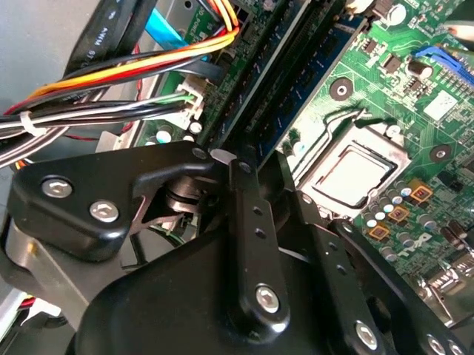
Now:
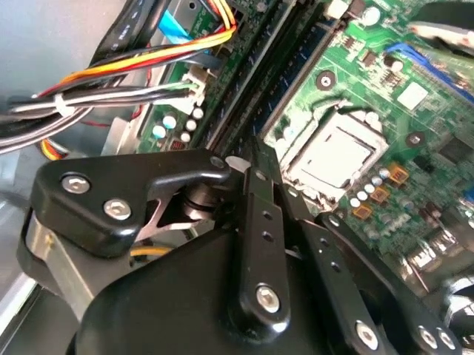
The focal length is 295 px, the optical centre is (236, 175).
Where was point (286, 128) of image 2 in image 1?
[296, 143]
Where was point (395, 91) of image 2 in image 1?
[420, 100]
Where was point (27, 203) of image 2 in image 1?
out of view
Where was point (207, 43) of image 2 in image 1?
[204, 48]
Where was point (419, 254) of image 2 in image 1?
[441, 278]
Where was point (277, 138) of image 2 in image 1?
[286, 155]
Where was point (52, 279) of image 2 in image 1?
on the gripper
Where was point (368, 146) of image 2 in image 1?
[387, 162]
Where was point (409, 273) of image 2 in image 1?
[429, 295]
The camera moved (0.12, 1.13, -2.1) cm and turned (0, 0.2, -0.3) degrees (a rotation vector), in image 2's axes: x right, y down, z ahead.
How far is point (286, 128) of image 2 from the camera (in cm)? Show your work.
In image 1: (296, 143)
Lens distortion: small
With the camera's turn undone = (296, 143) rotated by (0, -0.2, 0.3) degrees = (295, 143)
Disparity in y = 143 - 128 = 15 px
Pixels from centre = 143 - 175 = -32 px
Depth = (focal length * move down - pixels from centre * move ahead) / disparity = (295 * 1.13 - (-32) * (-2.1)) / 15 = (333.35 - 67.2) / 15 = 266.15 / 15 = 17.7 cm
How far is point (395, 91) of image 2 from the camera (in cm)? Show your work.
In image 1: (420, 100)
Lens distortion: small
With the camera's turn undone = (420, 100) rotated by (0, -0.2, 0.3) degrees = (419, 101)
Disparity in x = 419 - 395 = 24 px
Pixels from centre = 419 - 236 = 183 px
Depth = (focal length * move right - pixels from centre * move ahead) / disparity = (295 * 0.12 - 183 * (-2.1)) / 24 = (35.4 - (-384.3)) / 24 = 419.7 / 24 = 17.5 cm
